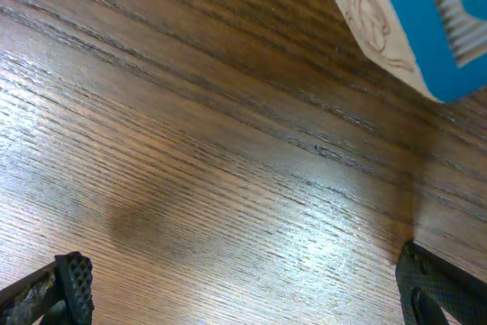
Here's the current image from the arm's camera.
**Say whether the arm needs to shift left or right to align with the blue block at (437,41).**
right

**Determine, in the wrist camera frame, whether the TCP must shift up or down to point straight at the blue block at (437,41).**
up

